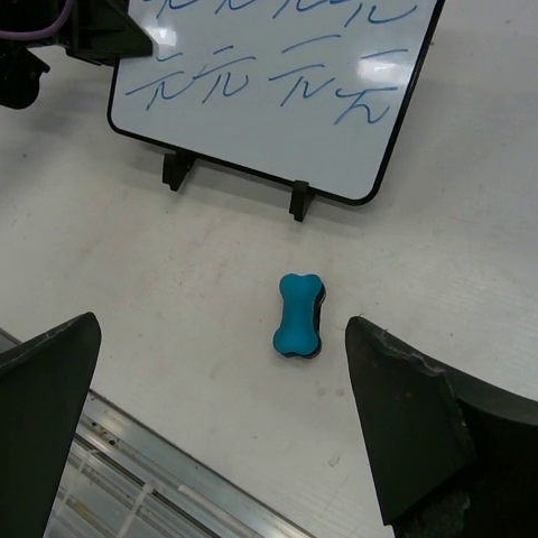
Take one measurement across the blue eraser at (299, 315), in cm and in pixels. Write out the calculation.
True size ≈ 7.0 cm
Opposite edges: (296, 356), (302, 276)
Size in the image = √((302 - 296)² + (356 - 276)²) = 80 px
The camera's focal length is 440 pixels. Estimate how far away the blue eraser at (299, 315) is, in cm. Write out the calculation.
Distance = focal length · true size / size in the image = 440 · 7.0 / 80 = 38.5 cm
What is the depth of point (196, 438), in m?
0.387
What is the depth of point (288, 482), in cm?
35.2
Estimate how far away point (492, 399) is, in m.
0.080
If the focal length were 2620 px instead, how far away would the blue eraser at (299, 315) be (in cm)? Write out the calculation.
Distance = focal length · true size / size in the image = 2620 · 7.0 / 80 = 229.2 cm
